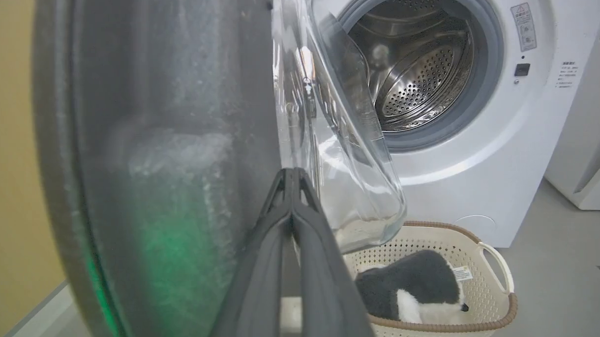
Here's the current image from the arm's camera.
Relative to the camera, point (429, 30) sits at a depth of 735 mm.
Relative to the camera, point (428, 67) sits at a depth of 787 mm.
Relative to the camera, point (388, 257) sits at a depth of 610 mm.
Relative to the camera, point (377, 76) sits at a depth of 821 mm.
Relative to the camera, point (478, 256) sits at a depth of 498 mm.
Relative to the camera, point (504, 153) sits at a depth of 491 mm.
